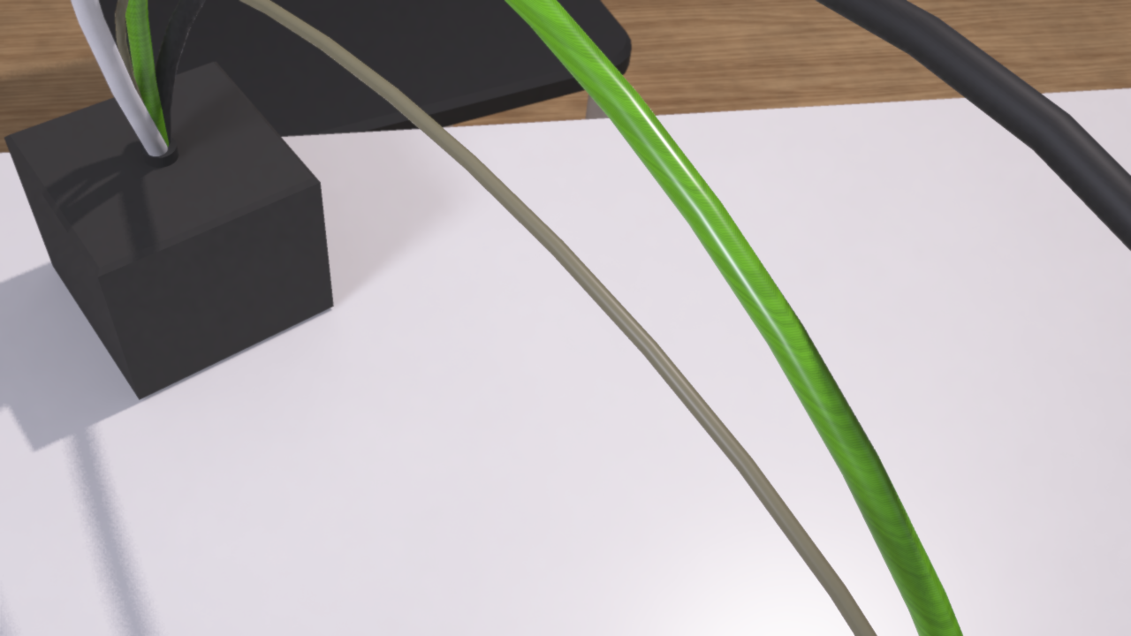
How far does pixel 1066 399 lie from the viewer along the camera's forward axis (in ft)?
1.687

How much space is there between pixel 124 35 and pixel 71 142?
0.080 metres

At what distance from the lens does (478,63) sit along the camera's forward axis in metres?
1.017

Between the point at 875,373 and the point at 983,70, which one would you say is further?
the point at 875,373

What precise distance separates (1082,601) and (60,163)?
0.428 metres

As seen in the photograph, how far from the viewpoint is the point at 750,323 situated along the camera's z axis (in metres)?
0.527

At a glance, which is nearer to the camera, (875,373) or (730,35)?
(875,373)

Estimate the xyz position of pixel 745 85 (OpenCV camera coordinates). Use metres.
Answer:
(0.273, -0.353, 1.763)

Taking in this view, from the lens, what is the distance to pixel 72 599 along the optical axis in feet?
1.367

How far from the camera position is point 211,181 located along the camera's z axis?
445mm

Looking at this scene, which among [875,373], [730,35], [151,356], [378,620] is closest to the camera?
[378,620]

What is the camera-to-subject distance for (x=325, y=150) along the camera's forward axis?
575mm

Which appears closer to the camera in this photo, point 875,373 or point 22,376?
point 22,376

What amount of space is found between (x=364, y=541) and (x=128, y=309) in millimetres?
124

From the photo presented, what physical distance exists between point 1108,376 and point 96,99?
1456mm

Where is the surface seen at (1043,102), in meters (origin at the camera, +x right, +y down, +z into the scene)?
(0.076, -0.034, 0.184)

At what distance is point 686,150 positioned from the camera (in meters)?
0.598

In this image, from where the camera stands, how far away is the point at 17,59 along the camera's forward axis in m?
1.660

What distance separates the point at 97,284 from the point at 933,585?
12.75 inches

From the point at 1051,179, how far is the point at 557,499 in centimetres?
33.0

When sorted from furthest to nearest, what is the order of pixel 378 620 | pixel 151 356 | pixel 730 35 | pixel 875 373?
pixel 730 35 → pixel 875 373 → pixel 151 356 → pixel 378 620

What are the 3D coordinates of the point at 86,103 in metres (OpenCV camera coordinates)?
(-0.665, -0.297, 1.614)

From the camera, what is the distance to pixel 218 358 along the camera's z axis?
484mm
